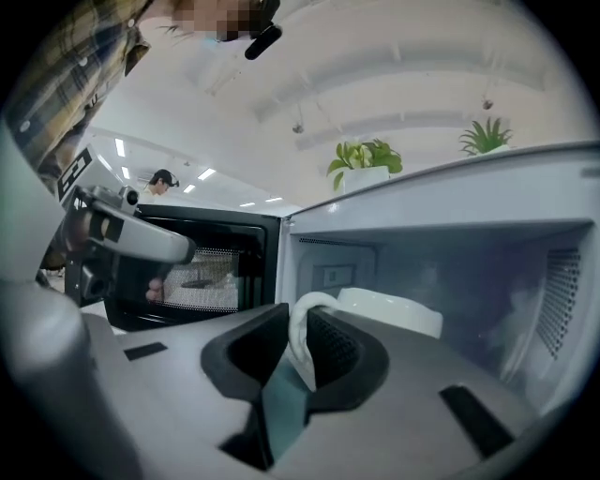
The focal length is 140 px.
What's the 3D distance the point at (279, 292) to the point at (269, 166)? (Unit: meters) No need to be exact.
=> About 3.4 m
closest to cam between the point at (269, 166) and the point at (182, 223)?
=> The point at (182, 223)
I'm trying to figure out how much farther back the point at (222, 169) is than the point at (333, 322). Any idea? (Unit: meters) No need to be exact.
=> About 2.2 m
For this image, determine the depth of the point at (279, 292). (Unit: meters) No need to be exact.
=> About 0.2 m
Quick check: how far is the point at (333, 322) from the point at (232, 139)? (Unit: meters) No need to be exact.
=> About 3.2 m
